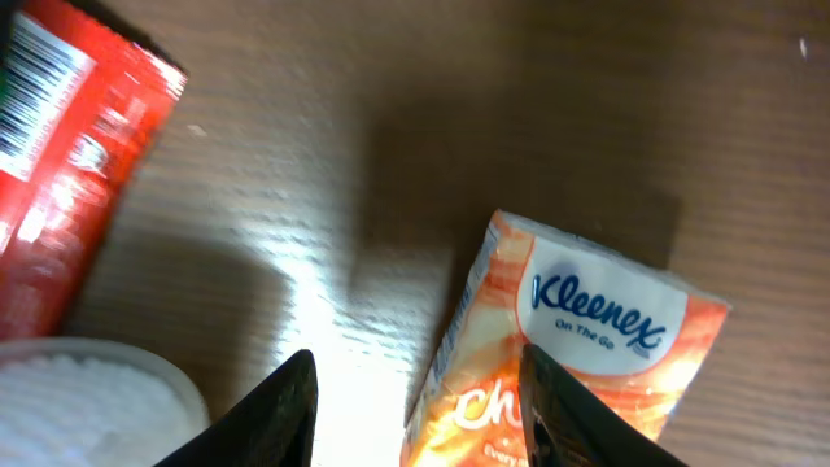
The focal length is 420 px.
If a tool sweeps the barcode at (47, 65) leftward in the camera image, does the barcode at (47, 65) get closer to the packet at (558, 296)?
no
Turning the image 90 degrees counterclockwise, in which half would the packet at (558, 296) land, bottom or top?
top
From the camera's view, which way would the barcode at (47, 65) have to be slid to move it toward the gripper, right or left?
right
